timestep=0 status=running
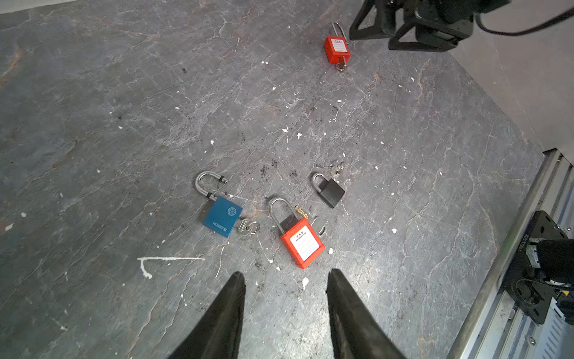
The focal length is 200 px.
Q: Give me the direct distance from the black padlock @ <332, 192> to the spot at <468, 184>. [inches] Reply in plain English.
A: As the crow flies, the black padlock @ <332, 192> to the spot at <468, 184> is 11.5 in.
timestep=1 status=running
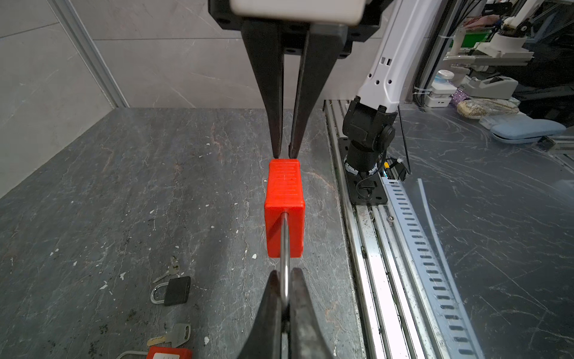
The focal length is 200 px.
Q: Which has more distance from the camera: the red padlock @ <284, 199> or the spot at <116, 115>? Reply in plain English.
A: Looking at the spot at <116, 115> and the red padlock @ <284, 199>, the one further back is the spot at <116, 115>.
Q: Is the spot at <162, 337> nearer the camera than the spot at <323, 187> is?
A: Yes
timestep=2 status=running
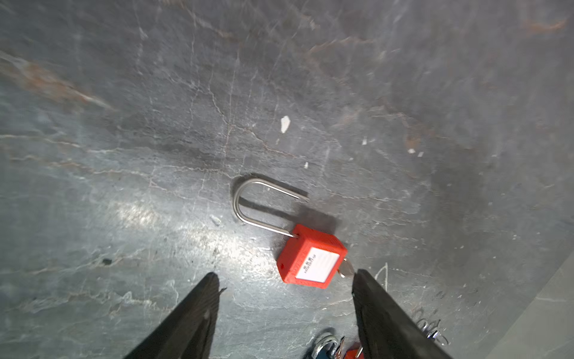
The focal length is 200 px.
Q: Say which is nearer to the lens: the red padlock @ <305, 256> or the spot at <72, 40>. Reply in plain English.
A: Of the red padlock @ <305, 256> and the spot at <72, 40>, the one in front from the camera's view is the spot at <72, 40>.
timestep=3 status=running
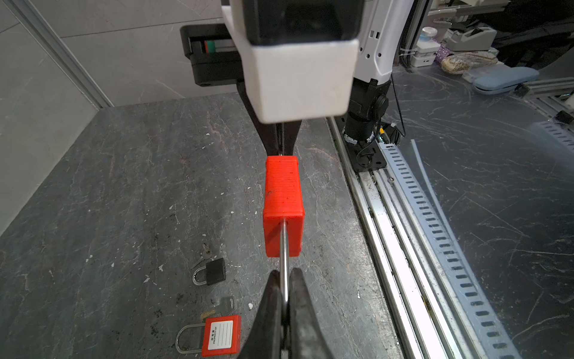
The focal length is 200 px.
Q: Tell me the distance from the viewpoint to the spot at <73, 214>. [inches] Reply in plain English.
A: The spot at <73, 214> appears at a camera distance of 16.5 in.
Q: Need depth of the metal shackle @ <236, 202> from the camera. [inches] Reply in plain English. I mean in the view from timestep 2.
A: The metal shackle @ <236, 202> lies at roughly 5.5 in from the camera.
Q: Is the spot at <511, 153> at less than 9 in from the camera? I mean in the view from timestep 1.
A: No
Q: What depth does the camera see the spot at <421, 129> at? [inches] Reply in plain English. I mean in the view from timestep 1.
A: Along the camera's viewing axis, the spot at <421, 129> is 22.0 in out.
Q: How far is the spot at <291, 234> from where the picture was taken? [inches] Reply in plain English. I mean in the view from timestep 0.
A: The image puts the spot at <291, 234> at a depth of 9.9 in.
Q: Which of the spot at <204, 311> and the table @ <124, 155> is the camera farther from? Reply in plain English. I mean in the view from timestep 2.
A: Of the two, the spot at <204, 311> and the table @ <124, 155>, the farther is the table @ <124, 155>.
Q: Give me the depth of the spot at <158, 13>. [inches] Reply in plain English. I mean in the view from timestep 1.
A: The camera is separated from the spot at <158, 13> by 22.1 in.
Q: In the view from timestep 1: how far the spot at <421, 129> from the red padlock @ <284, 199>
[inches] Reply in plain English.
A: Taking depth into account, the spot at <421, 129> and the red padlock @ <284, 199> are 23.9 in apart.
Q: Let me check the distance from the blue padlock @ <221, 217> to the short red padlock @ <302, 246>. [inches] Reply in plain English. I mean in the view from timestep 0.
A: The segment joining the blue padlock @ <221, 217> and the short red padlock @ <302, 246> has a length of 4.1 in.
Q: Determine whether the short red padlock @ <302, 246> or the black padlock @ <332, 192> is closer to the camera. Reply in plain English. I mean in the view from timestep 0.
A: The short red padlock @ <302, 246> and the black padlock @ <332, 192> differ in depth, and the closer of them is the short red padlock.
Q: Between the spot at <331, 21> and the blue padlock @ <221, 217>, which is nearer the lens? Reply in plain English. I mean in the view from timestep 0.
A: Between the blue padlock @ <221, 217> and the spot at <331, 21>, the lens is nearest to the blue padlock @ <221, 217>.
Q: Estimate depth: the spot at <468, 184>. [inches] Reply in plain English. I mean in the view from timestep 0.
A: From where the picture was taken, the spot at <468, 184> is about 15.1 in away.
